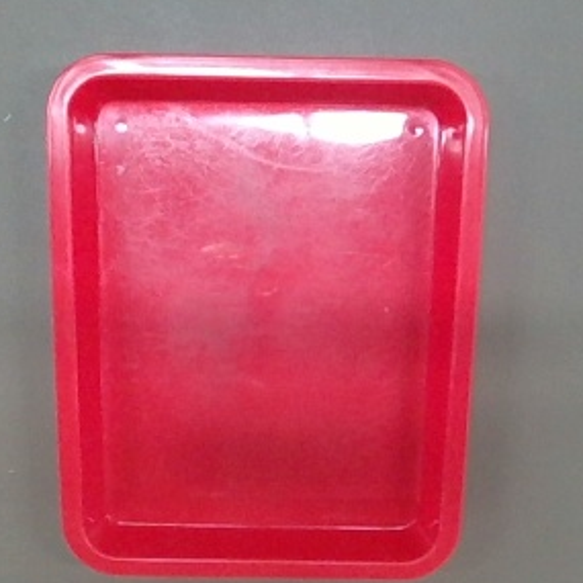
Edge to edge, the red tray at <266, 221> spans 10.4 inches.
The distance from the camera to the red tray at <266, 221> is 20.1 inches.
